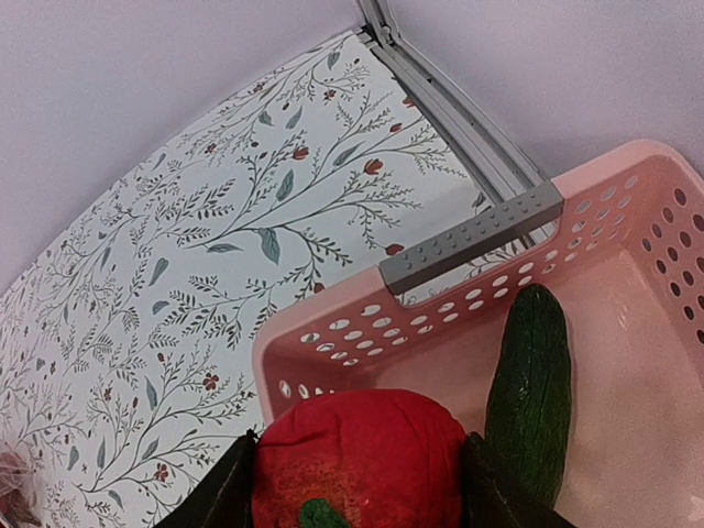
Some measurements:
Which wording, closer to or farther from, turns 'the dark green cucumber at (x=528, y=385) is ___ the lens than the red fake tomato at (x=363, y=440)' into a correct statement? Farther from
Advising a photographer using on-camera flash on two matching objects: which risks being overexposed, the red fake tomato at (x=363, y=440) or the dark green cucumber at (x=528, y=385)? The red fake tomato
Suppose a light puff of air blows the red fake tomato at (x=363, y=440) slightly toward the camera's right. Do the red fake tomato at (x=363, y=440) and the dark green cucumber at (x=528, y=385) end up further apart or closer together? Closer together
If the red fake tomato at (x=363, y=440) and the dark green cucumber at (x=528, y=385) swapped places, which way would the dark green cucumber at (x=528, y=385) have to move across the image, right or left? Left
